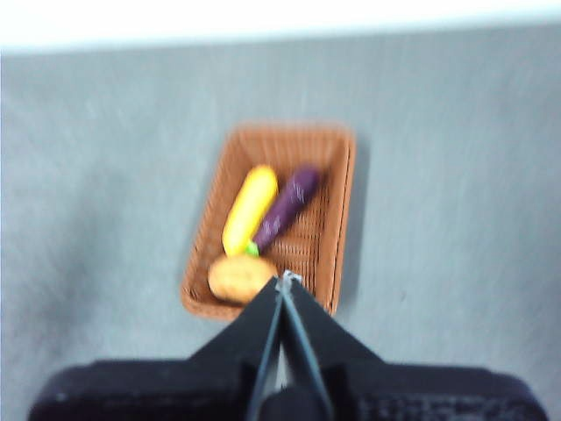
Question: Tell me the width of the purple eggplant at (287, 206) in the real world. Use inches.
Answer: Just about 1.4 in.

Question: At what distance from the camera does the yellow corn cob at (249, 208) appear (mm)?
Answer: Maybe 539 mm.

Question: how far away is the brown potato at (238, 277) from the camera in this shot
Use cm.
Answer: Somewhere near 47.3 cm.

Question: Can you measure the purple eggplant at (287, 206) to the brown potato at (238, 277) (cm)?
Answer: Straight line: 12.0 cm.

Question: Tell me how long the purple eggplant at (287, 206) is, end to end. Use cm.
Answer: Maybe 14.2 cm.

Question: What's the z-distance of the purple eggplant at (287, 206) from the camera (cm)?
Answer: That's 53.4 cm.

